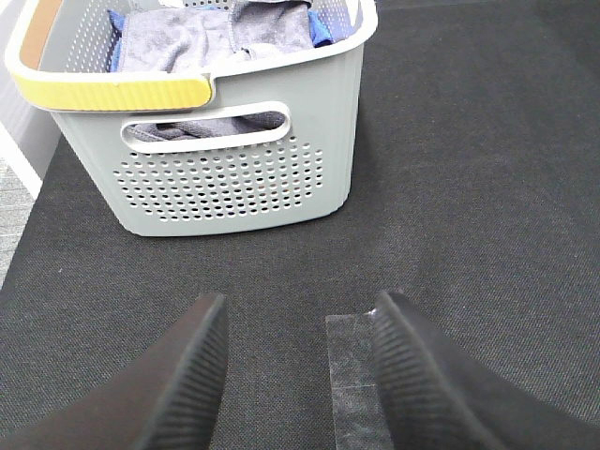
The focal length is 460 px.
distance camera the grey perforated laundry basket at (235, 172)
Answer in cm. 37.6 cm
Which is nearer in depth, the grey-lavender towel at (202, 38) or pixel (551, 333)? pixel (551, 333)
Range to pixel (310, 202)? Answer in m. 0.426 m
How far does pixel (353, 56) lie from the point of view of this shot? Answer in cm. 32.0 cm
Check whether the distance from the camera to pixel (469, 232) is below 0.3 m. no
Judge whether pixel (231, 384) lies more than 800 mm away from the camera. no
